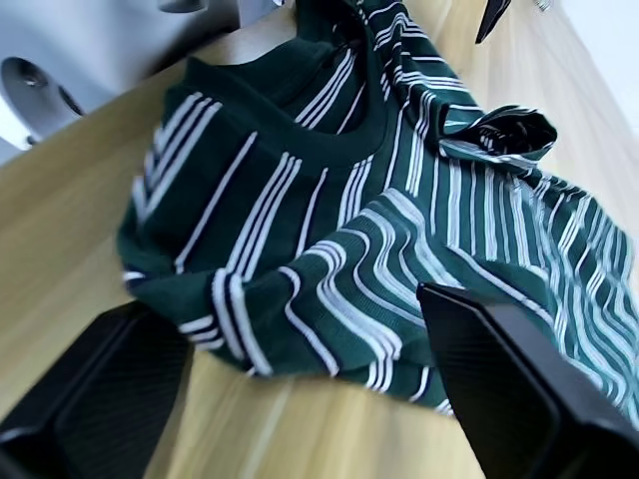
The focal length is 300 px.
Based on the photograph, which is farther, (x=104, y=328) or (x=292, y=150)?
(x=292, y=150)

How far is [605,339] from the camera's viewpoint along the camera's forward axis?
8.75 inches

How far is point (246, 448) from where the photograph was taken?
96 millimetres

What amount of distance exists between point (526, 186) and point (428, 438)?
221mm

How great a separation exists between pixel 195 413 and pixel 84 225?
0.227ft

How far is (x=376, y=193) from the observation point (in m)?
0.16

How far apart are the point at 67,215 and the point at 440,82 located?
0.26 m

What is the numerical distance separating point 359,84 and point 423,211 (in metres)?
0.09

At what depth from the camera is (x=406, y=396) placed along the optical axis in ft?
0.42

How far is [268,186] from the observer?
0.12 metres

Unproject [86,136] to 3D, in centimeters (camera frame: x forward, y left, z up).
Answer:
(10.8, 8.3, 4.3)

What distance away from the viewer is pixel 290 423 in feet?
0.34

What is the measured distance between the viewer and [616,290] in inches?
10.21

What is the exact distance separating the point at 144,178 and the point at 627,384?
320 millimetres

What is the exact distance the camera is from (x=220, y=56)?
0.14m

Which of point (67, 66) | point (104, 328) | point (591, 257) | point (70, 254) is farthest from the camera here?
point (591, 257)

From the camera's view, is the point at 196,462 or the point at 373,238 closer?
the point at 196,462

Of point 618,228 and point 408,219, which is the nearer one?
point 408,219

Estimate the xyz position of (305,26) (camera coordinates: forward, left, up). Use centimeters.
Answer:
(18.1, 0.8, 13.8)

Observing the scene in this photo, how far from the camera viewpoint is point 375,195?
0.513 ft

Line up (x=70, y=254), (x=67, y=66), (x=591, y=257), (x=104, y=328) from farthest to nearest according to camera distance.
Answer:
(x=591, y=257) > (x=67, y=66) > (x=70, y=254) > (x=104, y=328)

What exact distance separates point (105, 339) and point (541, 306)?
204 millimetres

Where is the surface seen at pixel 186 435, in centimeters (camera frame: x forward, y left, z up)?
(9.0, 3.9, -5.3)
